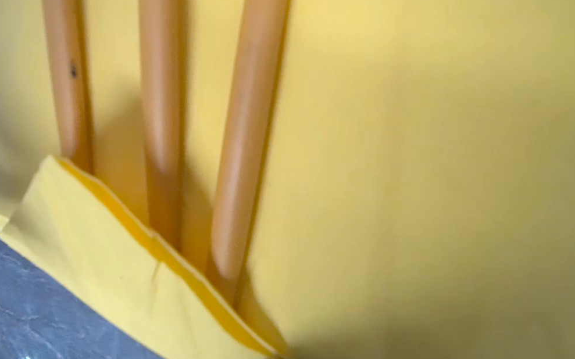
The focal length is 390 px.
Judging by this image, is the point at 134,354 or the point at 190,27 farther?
the point at 134,354

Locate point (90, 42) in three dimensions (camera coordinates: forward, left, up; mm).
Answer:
(91, 47, 31)

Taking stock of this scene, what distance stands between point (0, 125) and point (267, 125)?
0.10 m

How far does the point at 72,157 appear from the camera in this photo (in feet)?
0.34

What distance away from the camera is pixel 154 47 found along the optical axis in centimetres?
8.0

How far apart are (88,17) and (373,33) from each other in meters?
0.07

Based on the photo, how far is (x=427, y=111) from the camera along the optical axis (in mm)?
64

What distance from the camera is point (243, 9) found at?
0.07 metres

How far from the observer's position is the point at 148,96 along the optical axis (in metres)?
0.08

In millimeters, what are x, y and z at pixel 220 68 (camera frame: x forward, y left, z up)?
(78, 14, 21)

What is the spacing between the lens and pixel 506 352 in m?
0.07

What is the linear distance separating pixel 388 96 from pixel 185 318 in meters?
0.07

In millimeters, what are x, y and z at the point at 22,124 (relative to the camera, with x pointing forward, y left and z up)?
(114, 79, 16)

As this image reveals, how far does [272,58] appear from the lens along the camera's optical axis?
0.07 meters

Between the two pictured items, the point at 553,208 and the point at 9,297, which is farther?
the point at 9,297

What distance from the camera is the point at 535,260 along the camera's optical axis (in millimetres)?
65

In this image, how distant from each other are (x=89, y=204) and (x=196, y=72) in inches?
1.73

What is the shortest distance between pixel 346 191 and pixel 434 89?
2.3 centimetres

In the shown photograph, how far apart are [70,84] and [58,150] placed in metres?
0.02

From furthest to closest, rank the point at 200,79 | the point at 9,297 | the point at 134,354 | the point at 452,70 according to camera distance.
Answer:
the point at 9,297
the point at 134,354
the point at 200,79
the point at 452,70

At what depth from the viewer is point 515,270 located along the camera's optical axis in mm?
67

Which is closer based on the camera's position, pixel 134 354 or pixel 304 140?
pixel 304 140

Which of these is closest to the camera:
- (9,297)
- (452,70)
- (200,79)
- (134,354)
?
(452,70)
